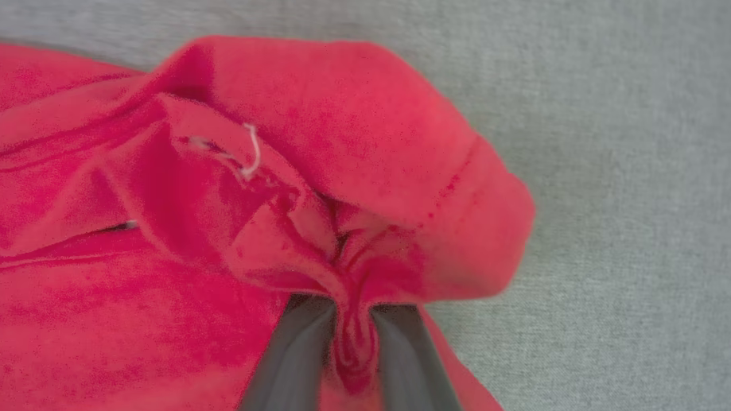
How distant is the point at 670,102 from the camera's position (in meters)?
0.158

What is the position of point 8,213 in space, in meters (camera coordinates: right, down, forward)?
(-0.112, 0.003, 0.116)

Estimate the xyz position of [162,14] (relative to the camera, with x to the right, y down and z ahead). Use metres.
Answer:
(-0.072, -0.068, 0.131)

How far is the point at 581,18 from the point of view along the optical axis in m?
0.151

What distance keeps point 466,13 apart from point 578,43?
46 mm

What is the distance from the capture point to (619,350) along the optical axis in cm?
16.7

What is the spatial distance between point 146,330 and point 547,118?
167 millimetres

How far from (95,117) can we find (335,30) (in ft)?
0.284

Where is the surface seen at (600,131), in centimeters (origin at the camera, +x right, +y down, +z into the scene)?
(9.2, -2.9, 15.5)

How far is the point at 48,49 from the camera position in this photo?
12.7cm

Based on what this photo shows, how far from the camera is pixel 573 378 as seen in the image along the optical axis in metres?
0.167

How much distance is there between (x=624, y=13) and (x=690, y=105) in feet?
0.151

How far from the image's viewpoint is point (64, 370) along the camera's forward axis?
0.438 ft

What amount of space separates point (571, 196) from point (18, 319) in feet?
0.666

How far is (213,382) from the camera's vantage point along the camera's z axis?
0.141 meters

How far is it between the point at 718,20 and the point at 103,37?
23.9 cm

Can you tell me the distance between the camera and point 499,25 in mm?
146

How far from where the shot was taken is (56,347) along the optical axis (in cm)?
13.2
